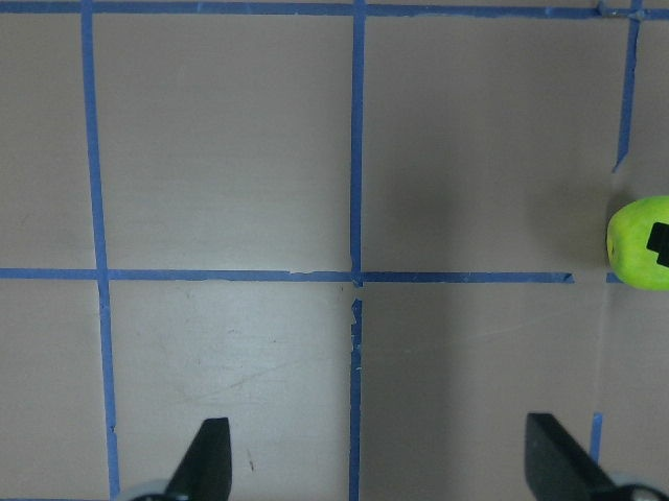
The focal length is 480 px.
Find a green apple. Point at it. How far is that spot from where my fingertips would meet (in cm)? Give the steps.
Where the fingertips would meet: pixel (374, 426), depth: about 16.0 cm
Green apple: pixel (638, 255), depth: about 39.9 cm
Ahead = object depth - fingertip depth = 39.9 - 16.0 = 23.9 cm
Right of the fingertips: about 23.6 cm
Down from the fingertips: about -5.5 cm
Distance = sqrt(ahead^2 + right^2 + down^2) = sqrt(23.9^2 + 23.6^2 + (-5.5)^2) = 34.0 cm
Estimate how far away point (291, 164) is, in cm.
44.4
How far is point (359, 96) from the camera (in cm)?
43.6
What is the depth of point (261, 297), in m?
0.461
